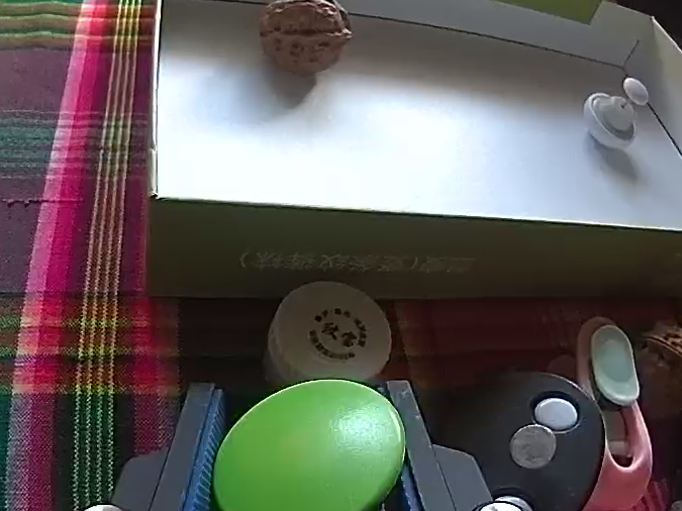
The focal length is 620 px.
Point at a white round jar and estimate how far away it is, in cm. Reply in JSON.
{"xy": [329, 336], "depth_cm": 13.4}
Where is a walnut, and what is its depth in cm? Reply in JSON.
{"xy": [305, 32], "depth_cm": 20.2}
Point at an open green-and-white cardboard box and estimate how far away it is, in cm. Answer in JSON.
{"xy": [450, 251], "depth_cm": 15.0}
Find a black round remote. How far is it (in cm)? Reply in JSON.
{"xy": [540, 445], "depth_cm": 11.9}
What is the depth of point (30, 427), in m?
0.12
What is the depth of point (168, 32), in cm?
21.8
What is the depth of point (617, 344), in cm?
14.6
